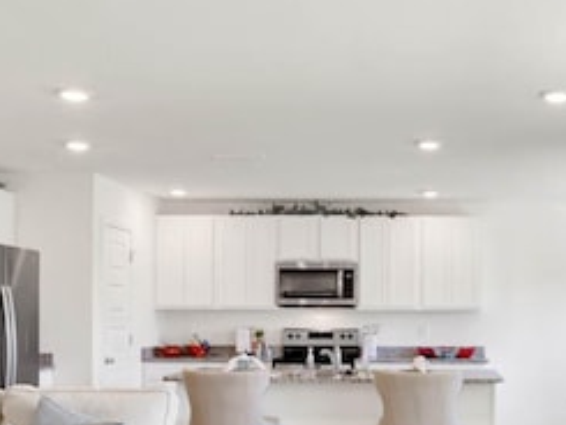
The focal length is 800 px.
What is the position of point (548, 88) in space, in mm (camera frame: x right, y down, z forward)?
(1284, -604, 3797)

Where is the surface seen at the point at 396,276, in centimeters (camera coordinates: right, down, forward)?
(106, 59, 741)

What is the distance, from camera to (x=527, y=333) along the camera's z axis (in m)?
7.43

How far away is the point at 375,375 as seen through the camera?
477 cm

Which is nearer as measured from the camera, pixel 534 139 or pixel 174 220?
pixel 534 139

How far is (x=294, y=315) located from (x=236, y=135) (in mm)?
3130

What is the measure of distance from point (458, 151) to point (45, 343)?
11.6 ft

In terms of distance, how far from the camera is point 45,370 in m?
6.49

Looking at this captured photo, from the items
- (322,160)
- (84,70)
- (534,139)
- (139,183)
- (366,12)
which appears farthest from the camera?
(139,183)

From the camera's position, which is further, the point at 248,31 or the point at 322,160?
the point at 322,160

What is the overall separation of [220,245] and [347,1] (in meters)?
5.08

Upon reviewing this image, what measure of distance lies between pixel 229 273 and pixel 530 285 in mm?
2892

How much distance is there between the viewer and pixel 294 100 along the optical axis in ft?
13.9

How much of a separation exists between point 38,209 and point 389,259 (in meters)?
2.97

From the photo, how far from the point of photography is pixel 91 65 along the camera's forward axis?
12.6 ft

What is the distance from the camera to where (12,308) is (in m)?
5.83

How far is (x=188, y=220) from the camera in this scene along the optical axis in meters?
7.89

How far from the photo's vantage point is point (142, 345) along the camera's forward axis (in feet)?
25.0

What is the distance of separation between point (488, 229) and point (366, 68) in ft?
14.4

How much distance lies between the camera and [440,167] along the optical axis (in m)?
5.98

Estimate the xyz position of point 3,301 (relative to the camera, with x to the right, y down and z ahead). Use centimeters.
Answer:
(-182, 62, 573)

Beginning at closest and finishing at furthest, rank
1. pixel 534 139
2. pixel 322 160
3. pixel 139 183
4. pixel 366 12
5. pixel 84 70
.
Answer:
pixel 366 12 < pixel 84 70 < pixel 534 139 < pixel 322 160 < pixel 139 183
